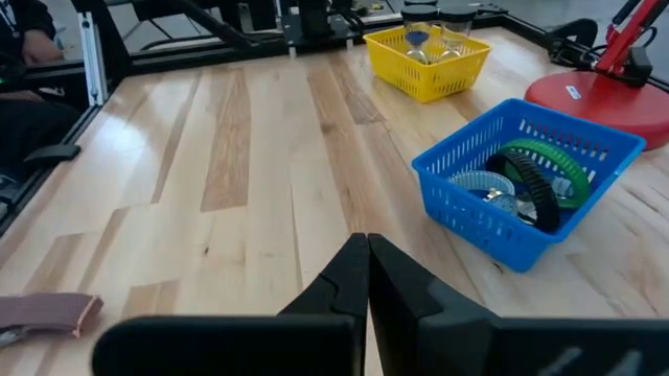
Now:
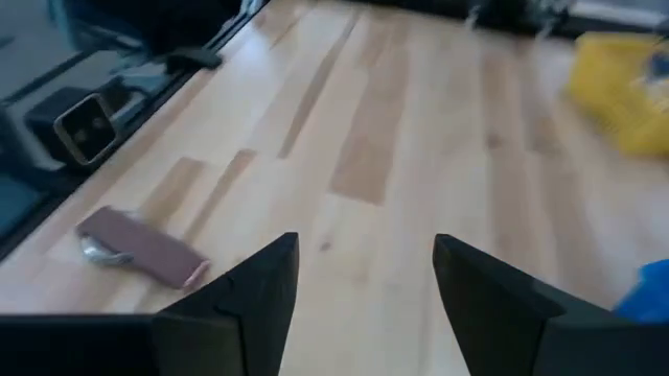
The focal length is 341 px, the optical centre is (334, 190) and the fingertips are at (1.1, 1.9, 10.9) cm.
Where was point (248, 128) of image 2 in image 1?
[118, 192]
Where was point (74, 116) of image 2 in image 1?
out of view
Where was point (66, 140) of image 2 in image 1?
out of view
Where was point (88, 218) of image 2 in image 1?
out of view
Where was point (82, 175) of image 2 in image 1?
out of view
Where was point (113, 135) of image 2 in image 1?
out of view
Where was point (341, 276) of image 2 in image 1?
[223, 267]
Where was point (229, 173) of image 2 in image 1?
[108, 231]
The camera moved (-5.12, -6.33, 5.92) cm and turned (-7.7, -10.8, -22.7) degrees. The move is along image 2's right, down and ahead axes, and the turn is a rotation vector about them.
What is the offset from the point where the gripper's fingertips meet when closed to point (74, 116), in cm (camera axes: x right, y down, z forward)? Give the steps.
Same point in image 1: out of view, so can't triangulate
Depth by eye ≈ 24.7 cm
Right of the camera ≈ -19.0 cm
Down from the camera ≈ -5.4 cm
From the fingertips = (right, down, depth) − fingertips = (-19.0, -5.4, 24.7) − (1.1, 1.9, 10.9) = (-20.1, -7.3, 13.8) cm
Is that point where the fingertips would close? no
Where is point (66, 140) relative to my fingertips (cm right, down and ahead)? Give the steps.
Same point in image 1: out of view, so can't triangulate
Depth by eye ≈ 24.4 cm
Right of the camera ≈ -19.4 cm
Down from the camera ≈ -3.6 cm
From the fingertips = (right, down, depth) − fingertips = (-19.4, -3.6, 24.4) − (1.1, 1.9, 10.9) = (-20.5, -5.5, 13.5) cm
Is that point where the fingertips would close? no
